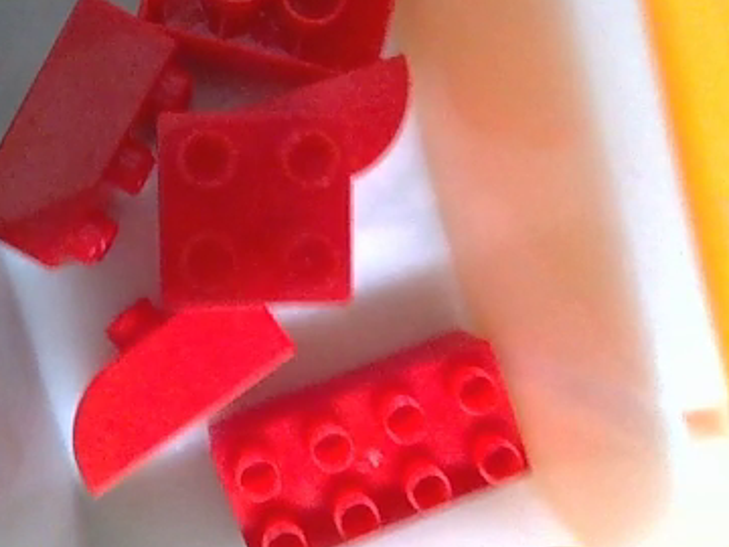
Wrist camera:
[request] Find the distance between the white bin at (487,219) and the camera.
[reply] 16.3 centimetres.
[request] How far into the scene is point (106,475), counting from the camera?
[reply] 14.3 centimetres.
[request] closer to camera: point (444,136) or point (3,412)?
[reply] Point (3,412).
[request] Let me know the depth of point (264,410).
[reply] 17.0 centimetres.
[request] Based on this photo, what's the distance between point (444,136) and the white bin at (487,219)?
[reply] 2.3 centimetres.
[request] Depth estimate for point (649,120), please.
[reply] 11.3 centimetres.
